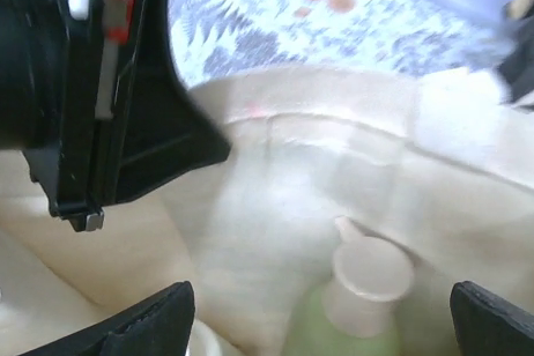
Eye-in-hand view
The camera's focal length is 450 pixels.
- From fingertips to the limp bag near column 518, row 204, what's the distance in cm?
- 10.9 cm
